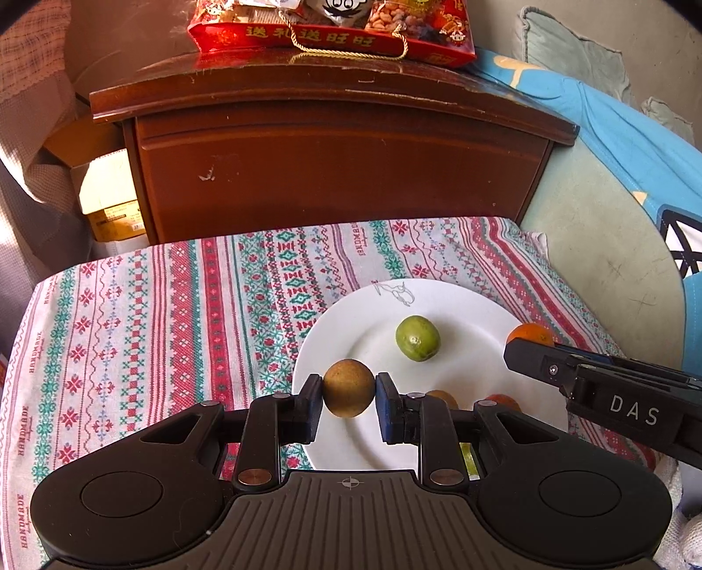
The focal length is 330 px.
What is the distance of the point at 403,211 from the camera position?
13.25 inches

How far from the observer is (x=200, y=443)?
69mm

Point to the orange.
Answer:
(529, 334)

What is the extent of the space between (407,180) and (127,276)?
0.280 metres

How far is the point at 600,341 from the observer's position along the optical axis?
0.858 ft

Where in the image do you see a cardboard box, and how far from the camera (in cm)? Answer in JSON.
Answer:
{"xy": [110, 197], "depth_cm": 33.1}

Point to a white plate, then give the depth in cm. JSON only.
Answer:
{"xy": [465, 307], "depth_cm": 26.6}

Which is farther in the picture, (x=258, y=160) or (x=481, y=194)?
(x=481, y=194)

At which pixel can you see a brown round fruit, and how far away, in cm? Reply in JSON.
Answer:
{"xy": [349, 387], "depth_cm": 13.8}

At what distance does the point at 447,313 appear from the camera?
263 millimetres

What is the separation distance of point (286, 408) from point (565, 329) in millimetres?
290

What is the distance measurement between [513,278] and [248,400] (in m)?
0.279

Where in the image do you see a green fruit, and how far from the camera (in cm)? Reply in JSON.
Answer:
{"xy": [417, 338], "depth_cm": 21.7}

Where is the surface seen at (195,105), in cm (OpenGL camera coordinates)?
(-11.7, 14.7, -19.1)

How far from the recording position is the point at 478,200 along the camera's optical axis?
0.350 metres

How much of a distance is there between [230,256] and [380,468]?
0.208 metres

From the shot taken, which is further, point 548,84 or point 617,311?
point 548,84

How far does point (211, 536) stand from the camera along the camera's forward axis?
4.1cm

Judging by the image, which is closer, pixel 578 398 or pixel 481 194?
pixel 578 398

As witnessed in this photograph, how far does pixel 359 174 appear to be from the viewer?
291 millimetres

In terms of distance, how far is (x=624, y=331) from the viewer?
0.264 meters

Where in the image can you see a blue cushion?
(636,154)

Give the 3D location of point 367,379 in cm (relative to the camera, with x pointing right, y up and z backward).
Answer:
(0.6, -3.4, -14.1)
